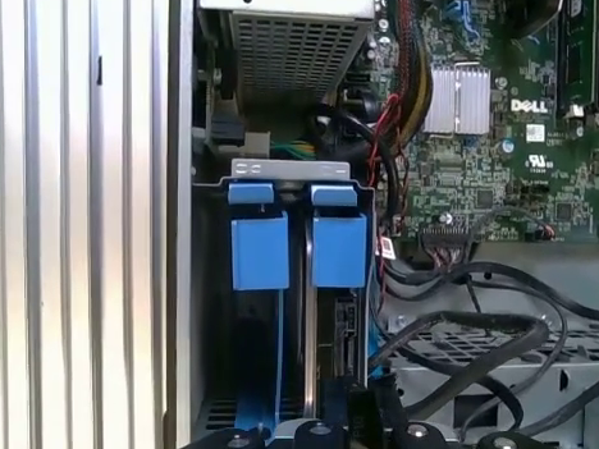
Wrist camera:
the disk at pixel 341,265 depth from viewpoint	18.9 cm
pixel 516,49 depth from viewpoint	33.8 cm
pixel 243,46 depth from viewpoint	21.1 cm
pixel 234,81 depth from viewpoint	22.1 cm
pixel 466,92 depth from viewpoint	32.8 cm
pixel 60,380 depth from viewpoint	32.7 cm
